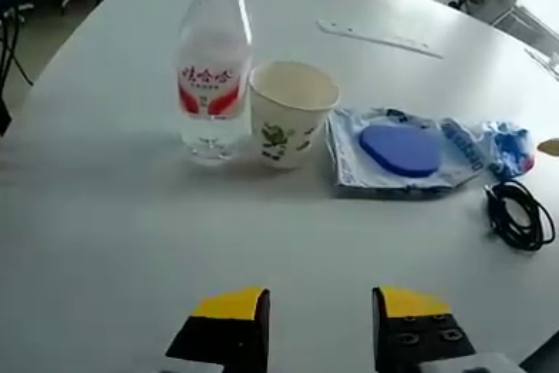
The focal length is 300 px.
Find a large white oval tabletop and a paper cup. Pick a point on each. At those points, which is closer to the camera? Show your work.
Large white oval tabletop: at (114, 232), depth ≈ 18.6 cm
Paper cup: at (289, 110), depth ≈ 21.7 cm
Depths: 18.6 < 21.7
Closer to the camera: large white oval tabletop
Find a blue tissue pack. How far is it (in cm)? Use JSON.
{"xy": [501, 147], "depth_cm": 39.3}
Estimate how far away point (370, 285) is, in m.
0.22
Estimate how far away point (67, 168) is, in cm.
20.1
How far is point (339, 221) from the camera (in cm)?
25.5
